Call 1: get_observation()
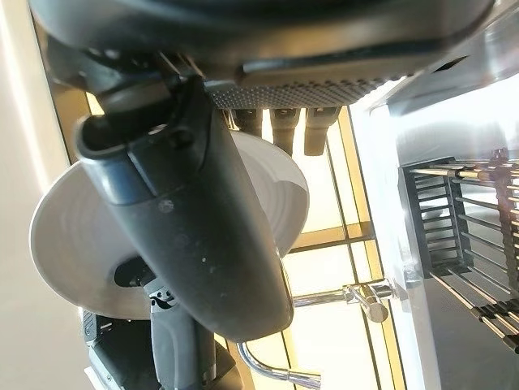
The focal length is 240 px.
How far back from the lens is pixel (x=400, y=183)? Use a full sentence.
The camera's distance to pixel (x=400, y=183) comes out to 48.7 cm.
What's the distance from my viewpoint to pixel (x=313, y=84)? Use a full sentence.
Measured from the camera, pixel (x=313, y=84) is 6.4 cm away.
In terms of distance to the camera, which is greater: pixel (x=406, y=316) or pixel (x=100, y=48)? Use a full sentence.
Between pixel (x=406, y=316) and pixel (x=100, y=48), the one lying at greater depth is pixel (x=406, y=316).
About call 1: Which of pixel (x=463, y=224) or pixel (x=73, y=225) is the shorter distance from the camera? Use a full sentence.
Of pixel (x=463, y=224) and pixel (x=73, y=225), the camera is closer to pixel (x=73, y=225).
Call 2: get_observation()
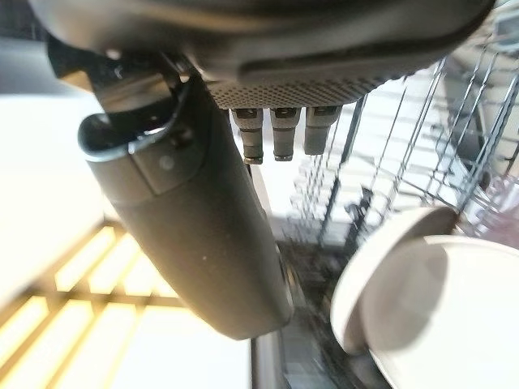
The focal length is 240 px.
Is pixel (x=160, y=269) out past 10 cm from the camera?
no
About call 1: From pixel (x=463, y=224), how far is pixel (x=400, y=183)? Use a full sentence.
The actual distance between pixel (x=463, y=224) and pixel (x=400, y=183) is close to 12.4 cm.
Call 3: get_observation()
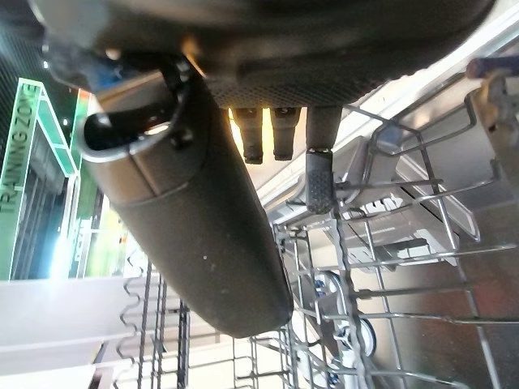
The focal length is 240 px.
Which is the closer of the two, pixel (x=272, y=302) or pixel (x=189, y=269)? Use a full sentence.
Between pixel (x=272, y=302) and pixel (x=189, y=269), the one more in the foreground is pixel (x=189, y=269).
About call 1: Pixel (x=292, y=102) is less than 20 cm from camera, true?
yes
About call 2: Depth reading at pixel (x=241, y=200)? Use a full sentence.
The distance from the camera to pixel (x=241, y=200) is 6.8 cm.
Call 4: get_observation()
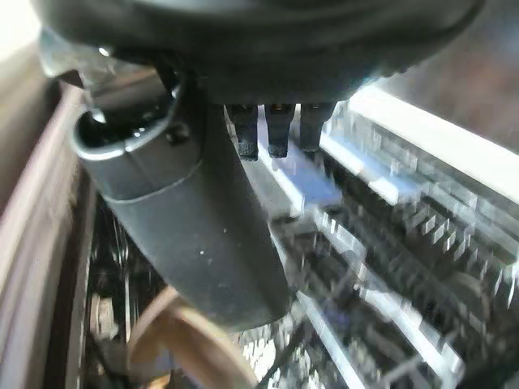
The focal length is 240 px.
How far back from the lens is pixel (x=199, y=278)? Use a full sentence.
The camera sees pixel (x=199, y=278) at a depth of 8.4 cm.
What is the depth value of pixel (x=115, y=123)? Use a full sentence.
Pixel (x=115, y=123) lies at roughly 5.5 cm from the camera.
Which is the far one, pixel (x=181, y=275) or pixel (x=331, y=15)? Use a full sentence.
Of pixel (x=181, y=275) and pixel (x=331, y=15), the one farther from the camera is pixel (x=181, y=275).
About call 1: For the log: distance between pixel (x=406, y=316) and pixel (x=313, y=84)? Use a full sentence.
A string stretched from pixel (x=406, y=316) to pixel (x=313, y=84) would measure 59.9 cm.
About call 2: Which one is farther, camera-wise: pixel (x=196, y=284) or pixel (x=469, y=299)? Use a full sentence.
Of pixel (x=196, y=284) and pixel (x=469, y=299), the more remote from the camera is pixel (x=469, y=299).
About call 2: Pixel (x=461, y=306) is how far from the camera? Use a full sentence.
Measured from the camera, pixel (x=461, y=306) is 27.7 cm away.
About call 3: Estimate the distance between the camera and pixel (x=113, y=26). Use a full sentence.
From the lens, pixel (x=113, y=26) is about 4.2 cm away.
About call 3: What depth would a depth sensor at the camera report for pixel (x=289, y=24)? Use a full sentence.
The camera's distance to pixel (x=289, y=24) comes out to 4.3 cm.
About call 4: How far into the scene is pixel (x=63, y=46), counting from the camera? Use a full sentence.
Pixel (x=63, y=46) lies at roughly 4.8 cm from the camera.
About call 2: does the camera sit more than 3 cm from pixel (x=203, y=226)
yes
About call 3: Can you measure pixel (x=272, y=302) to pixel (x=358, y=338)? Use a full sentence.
Going straight from pixel (x=272, y=302) to pixel (x=358, y=338) covers 7.4 cm.
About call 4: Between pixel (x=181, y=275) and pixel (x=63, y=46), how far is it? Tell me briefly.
Straight-line distance, pixel (x=63, y=46) to pixel (x=181, y=275): 6.6 cm.
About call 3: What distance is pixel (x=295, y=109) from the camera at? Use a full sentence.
Seen from the camera, pixel (x=295, y=109) lies at a depth of 12.0 cm.
